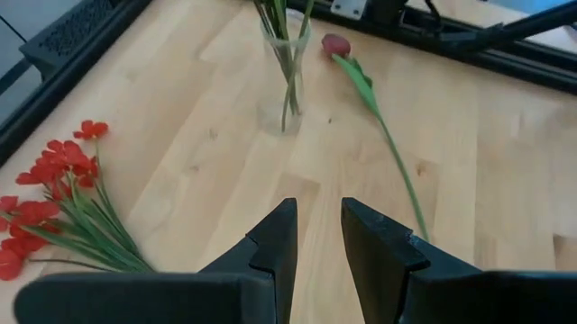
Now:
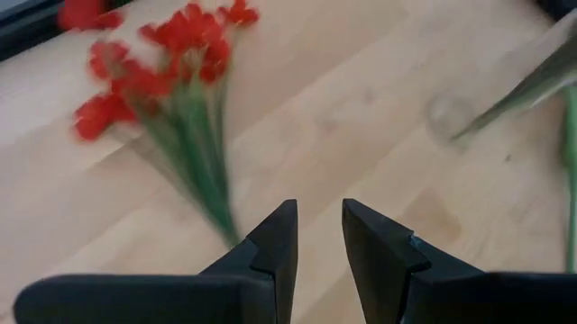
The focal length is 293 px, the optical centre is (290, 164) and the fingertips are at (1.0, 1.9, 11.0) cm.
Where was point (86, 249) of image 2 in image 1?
out of view
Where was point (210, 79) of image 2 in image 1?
[90, 184]
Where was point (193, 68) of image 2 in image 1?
[72, 184]
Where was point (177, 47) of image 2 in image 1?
[52, 177]
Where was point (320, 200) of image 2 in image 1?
[210, 222]
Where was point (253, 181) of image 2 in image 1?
[156, 234]
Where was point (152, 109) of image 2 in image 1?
[55, 228]
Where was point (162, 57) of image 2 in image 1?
[44, 190]
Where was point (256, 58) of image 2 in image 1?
[120, 152]
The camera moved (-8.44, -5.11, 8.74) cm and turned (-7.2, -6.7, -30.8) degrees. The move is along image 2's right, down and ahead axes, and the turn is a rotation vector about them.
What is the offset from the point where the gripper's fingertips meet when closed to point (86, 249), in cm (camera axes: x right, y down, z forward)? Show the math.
In image 1: out of view, so can't triangulate
Depth: about 20.7 cm
Right of the camera: about -14.7 cm
Down from the camera: about 6.1 cm
Offset = (right, down, depth) - fingertips = (-14.7, 6.1, 20.7) - (1.0, 1.9, 11.0) = (-15.7, 4.2, 9.7) cm
Between the fingers? no
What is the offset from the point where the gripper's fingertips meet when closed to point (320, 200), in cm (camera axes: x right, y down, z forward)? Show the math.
In image 1: (210, 222)
Lens distortion: small
Without the rotation = (210, 222) rotated by (7.2, 6.7, 30.8) degrees = (237, 147)
Parallax in x = 237 - 320 = -83 px
Pixels from centre = 237 - 290 = -53 px
Depth = (focal length * move right - pixels from centre * move ahead) / parallax = (293 * (-8.44) - (-53) * 8.74) / (-83) = (-2472.92 - (-463.22)) / (-83) = -2009.7 / (-83) = 24.2 cm
Right of the camera = (x - centre x) * depth / focal length = (320 - 290) * 24.2 / 293 = 2.5 cm
Down from the camera = (y - centre y) * depth / focal length = (200 - 164) * 24.2 / 293 = 3.0 cm
Offset = (right, down, depth) - fingertips = (2.5, 3.0, 24.2) - (1.0, 1.9, 11.0) = (1.5, 1.1, 13.2) cm
Between the fingers? no
